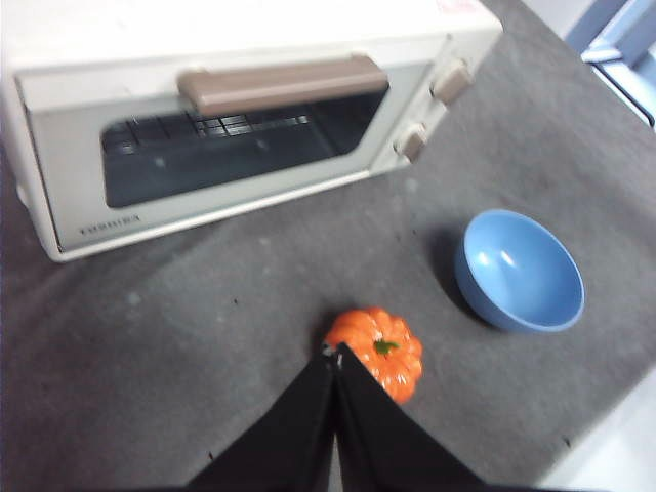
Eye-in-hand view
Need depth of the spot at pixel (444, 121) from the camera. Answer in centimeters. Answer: 65.1
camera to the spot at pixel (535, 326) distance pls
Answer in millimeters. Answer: 420
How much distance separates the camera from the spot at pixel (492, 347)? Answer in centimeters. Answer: 46.8
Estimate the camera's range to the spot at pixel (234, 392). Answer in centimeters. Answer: 36.0
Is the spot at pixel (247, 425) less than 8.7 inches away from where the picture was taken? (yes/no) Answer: No
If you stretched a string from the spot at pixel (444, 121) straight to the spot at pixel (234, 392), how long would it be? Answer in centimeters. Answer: 46.9
